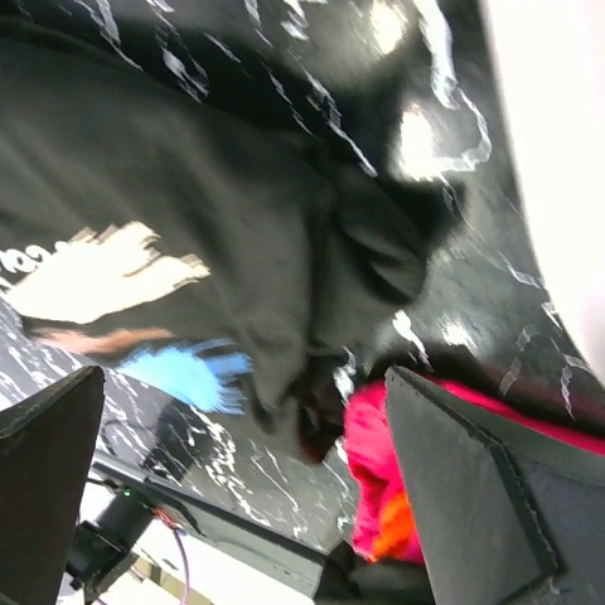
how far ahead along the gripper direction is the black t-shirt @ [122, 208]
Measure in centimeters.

6.7

